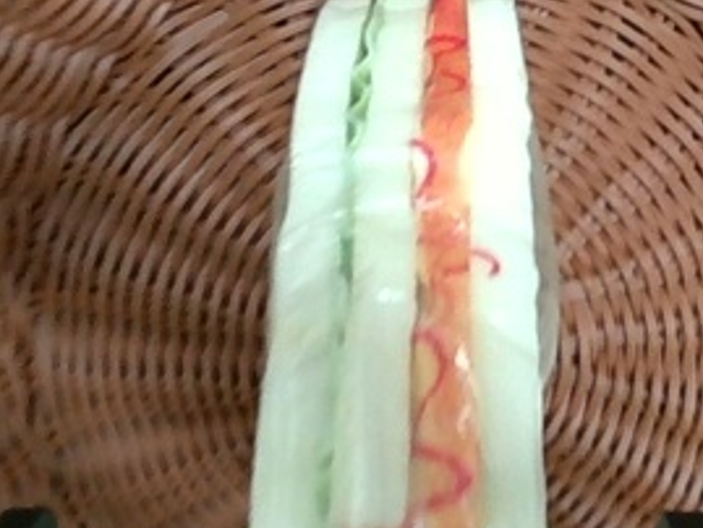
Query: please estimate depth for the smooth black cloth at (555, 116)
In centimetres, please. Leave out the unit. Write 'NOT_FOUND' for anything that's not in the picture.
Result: NOT_FOUND
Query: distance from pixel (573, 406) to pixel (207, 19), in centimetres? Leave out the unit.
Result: 14.1
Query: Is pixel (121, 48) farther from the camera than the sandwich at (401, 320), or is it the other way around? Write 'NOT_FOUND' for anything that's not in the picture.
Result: pixel (121, 48)
